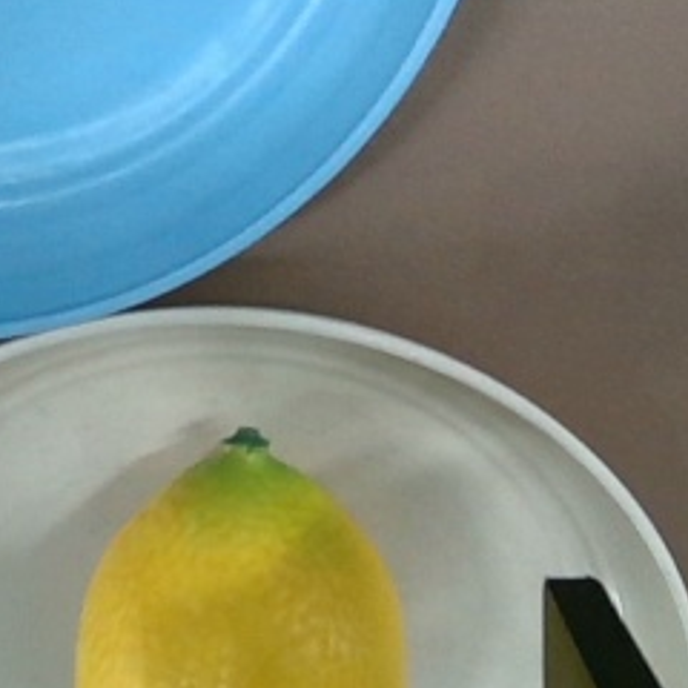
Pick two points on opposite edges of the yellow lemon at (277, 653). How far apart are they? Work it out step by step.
Real span ≈ 5.6 cm
Edge pixels: (78, 653), (405, 653)
Apparent span = 405 − 78 = 327 px
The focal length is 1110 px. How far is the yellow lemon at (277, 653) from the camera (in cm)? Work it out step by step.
Distance from the camera = focal length × real span / apparent span = 1110 × 5.6 / 327 = 19.0 cm
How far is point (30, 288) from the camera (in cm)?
19.2
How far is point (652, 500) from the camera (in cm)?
23.1
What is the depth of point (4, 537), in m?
0.22
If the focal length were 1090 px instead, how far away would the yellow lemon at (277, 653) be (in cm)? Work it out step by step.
Distance from the camera = focal length × real span / apparent span = 1090 × 5.6 / 327 = 18.7 cm
